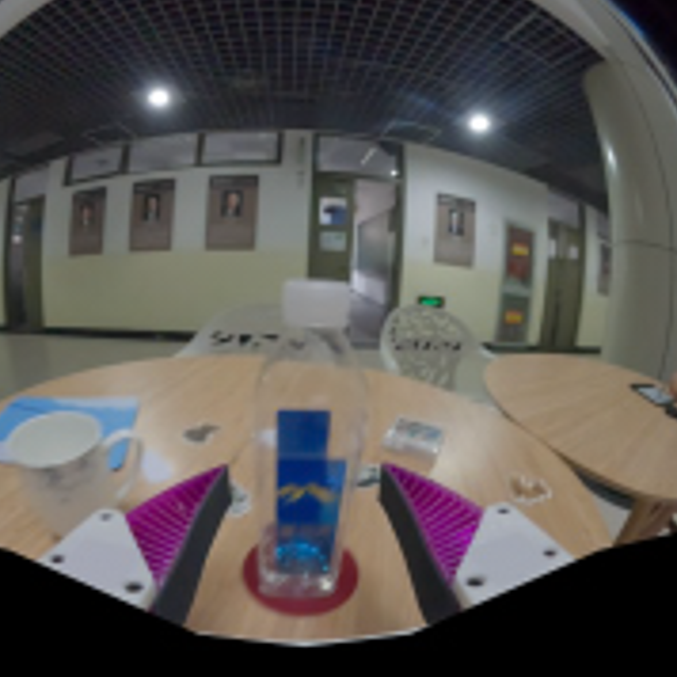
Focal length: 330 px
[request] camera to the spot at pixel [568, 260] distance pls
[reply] About 180.5 in
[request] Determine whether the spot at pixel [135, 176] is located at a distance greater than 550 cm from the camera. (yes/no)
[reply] No
